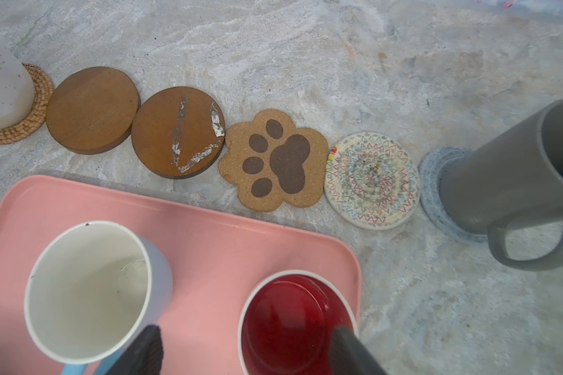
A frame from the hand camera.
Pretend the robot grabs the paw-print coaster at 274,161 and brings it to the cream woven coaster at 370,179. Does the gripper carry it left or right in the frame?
right

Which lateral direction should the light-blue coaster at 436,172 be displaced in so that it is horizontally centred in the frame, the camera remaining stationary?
left

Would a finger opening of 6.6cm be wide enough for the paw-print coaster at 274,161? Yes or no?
no

